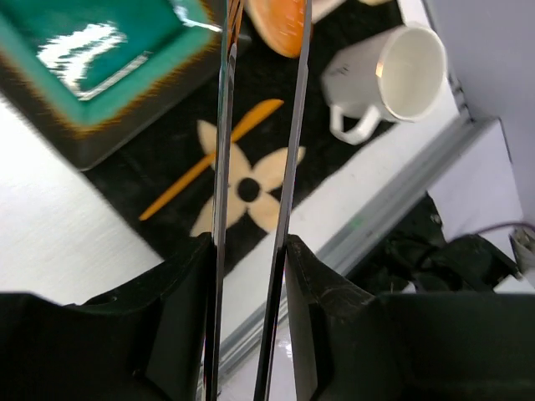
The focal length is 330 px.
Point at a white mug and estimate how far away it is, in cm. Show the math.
Position in the image: (363, 85)
Edges: (367, 39), (400, 121)
Apparent size = sqrt((400 - 367)**2 + (121 - 39)**2) = 88 px
Real size ~ 8.4 cm
Distance = focal length * real size / apparent size = 330 * 8.4 / 88 = 31.5 cm
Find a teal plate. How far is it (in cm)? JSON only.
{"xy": [92, 68], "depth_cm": 27.8}
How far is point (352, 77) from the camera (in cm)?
31.6
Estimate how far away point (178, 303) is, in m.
0.088
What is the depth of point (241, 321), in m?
0.407
